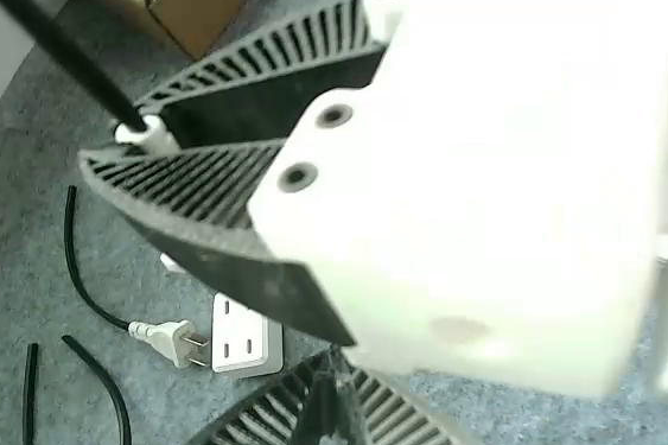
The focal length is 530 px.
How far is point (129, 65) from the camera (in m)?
0.358
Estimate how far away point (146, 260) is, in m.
0.310
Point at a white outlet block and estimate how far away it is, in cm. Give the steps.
Pixel: (248, 339)
Edge pixels: (212, 335), (281, 335)
Span in the image = 281 - 212 = 69 px
Physical span ≈ 3.3 cm
Distance = focal length * physical span / span in the image = 530 * 3.3 / 69 = 25.3 cm
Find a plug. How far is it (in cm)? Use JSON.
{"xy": [175, 339], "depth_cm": 26.6}
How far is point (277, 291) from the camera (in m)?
0.072
